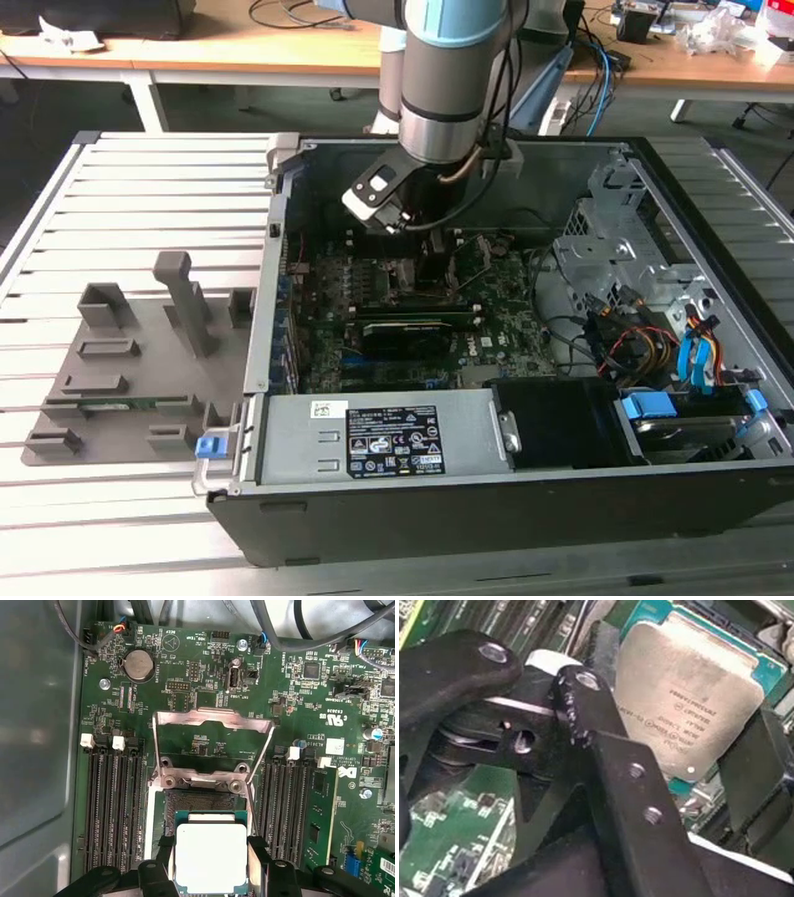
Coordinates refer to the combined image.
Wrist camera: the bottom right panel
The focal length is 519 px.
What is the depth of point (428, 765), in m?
0.10
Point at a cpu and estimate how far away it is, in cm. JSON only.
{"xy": [689, 698], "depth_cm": 14.4}
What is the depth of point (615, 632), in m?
0.14
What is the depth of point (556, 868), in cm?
6.9
